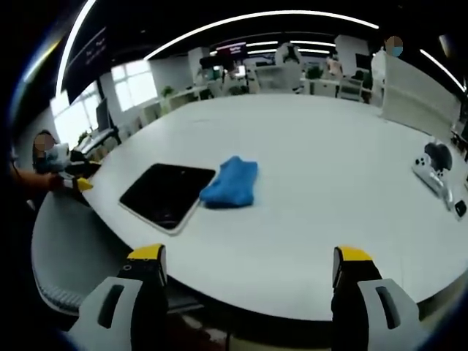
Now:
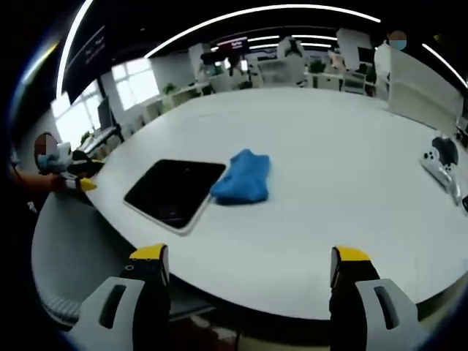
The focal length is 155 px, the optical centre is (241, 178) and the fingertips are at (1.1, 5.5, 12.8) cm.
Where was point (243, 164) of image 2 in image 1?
[232, 170]
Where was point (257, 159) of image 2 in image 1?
[246, 165]
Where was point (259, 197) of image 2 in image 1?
[245, 201]
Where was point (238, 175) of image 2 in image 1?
[226, 181]
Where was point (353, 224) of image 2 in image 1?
[339, 229]
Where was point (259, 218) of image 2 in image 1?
[247, 222]
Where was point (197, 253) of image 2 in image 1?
[186, 253]
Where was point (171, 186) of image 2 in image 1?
[165, 190]
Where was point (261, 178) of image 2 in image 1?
[248, 184]
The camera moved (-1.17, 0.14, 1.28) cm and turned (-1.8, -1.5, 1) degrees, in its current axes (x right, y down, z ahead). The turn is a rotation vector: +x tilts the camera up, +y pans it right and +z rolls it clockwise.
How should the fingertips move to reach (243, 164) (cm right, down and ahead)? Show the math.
Same point in image 1: (232, 170)
Lens distortion: small
With the camera's turn undone = (232, 170) rotated by (1.8, 1.5, -1) degrees = (236, 165)
Disparity in x = 236 - 243 = -7 px, too small to triangulate
Estimated depth ≈ 26.3 cm
Right of the camera = (x - centre x) · depth / focal length = (243 - 241) · 26.3 / 155 = 0.3 cm
Down from the camera = (y - centre y) · depth / focal length = (164 - 178) · 26.3 / 155 = -2.4 cm
From the fingertips = (right, down, depth) - fingertips = (0.3, -2.4, 26.3) - (1.1, 5.5, 12.8) = (-0.8, -7.9, 13.5) cm
Would the fingertips close on that exact spot? no
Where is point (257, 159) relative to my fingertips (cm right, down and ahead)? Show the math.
Same point in image 1: (246, 165)
Lens distortion: small
With the camera's turn undone = (246, 165) rotated by (1.8, 1.5, -1) degrees = (250, 160)
Disparity in x = 250 - 257 = -7 px, too small to triangulate
Estimated depth ≈ 27.7 cm
Right of the camera = (x - centre x) · depth / focal length = (257 - 241) · 27.7 / 155 = 2.9 cm
Down from the camera = (y - centre y) · depth / focal length = (159 - 178) · 27.7 / 155 = -3.4 cm
From the fingertips = (right, down, depth) - fingertips = (2.9, -3.4, 27.7) - (1.1, 5.5, 12.8) = (1.8, -8.9, 14.9) cm
Would the fingertips close on that exact spot? no
